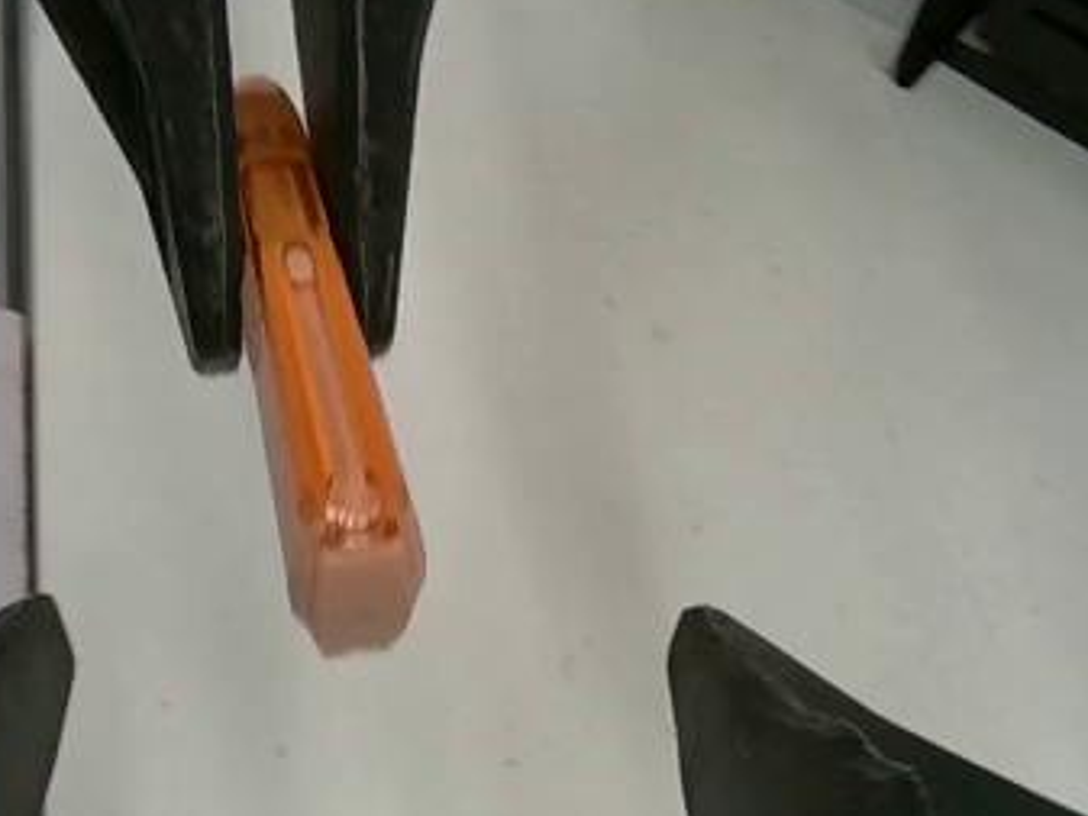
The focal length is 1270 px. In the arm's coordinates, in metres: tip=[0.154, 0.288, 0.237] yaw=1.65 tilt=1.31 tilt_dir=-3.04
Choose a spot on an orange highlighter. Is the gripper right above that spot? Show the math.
Orange highlighter: pixel (343, 504)
Going straight down, the gripper lands at: (367, 633)
Offset right in the picture: about 0.000 m
Offset up in the picture: about 0.005 m
Picture right, in the arm's axes = (cos(yaw), sin(yaw)) = (cos(1.65), sin(1.65)) = (-0.079, 0.997)
Picture up, in the arm's axes = (-sin(yaw), cos(yaw)) = (-0.997, -0.079)
Move = offset right * picture right + offset up * picture up = 0.000 * (-0.079, 0.997) + 0.005 * (-0.997, -0.079) = (-0.005, 0.000) m
Goal = tip + move = (0.154, 0.288) + (-0.005, 0.000) = (0.149, 0.288) m
Distance to move = sqrt((-0.005)^2 + 0.000^2) = 0.005 m
Lined up (within 0.02 m)? 0.005 < 0.02, so yes
